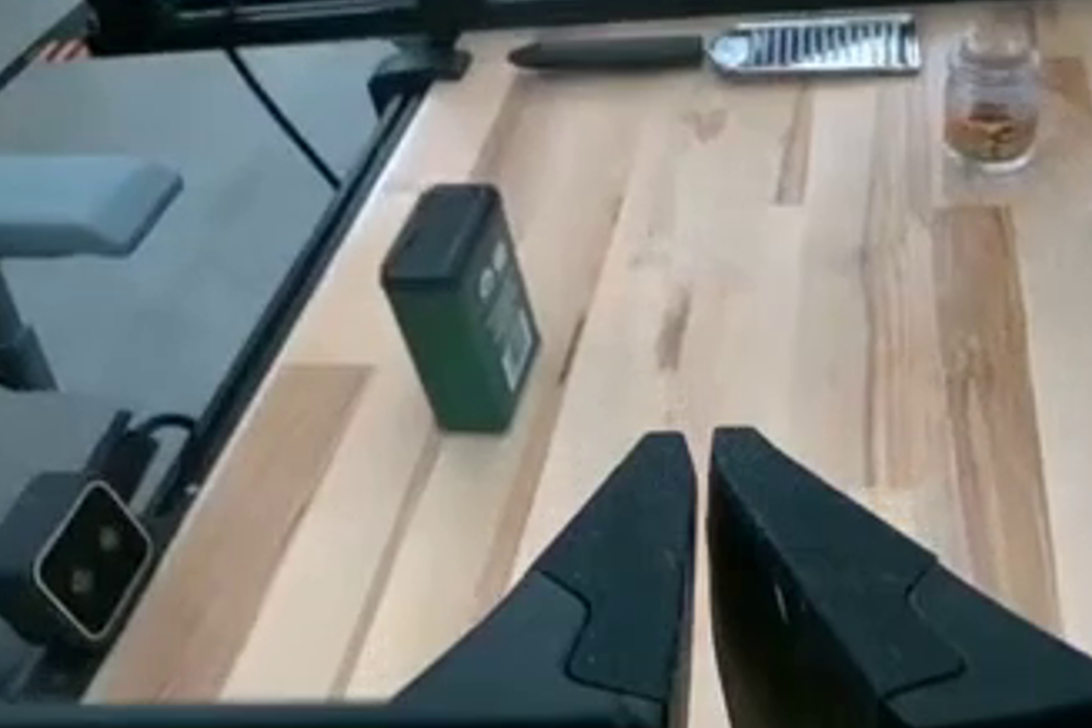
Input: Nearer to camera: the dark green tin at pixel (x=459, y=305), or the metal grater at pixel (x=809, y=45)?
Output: Pretty sure it's the dark green tin.
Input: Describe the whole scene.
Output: A black gripper reaches over a light wooden tabletop holding a few items that are spread apart. Black rails run along the left and far edges of the table, with a boxy black device near the lower left. Beyond the table there is a grey floor and part of a piece of grey furniture.
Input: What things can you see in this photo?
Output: There is a green container with a dark top, a grater with a dark handle, a small clear jar, a wooden table, a camera-like device and black gripper fingers.
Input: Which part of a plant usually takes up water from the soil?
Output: The roots
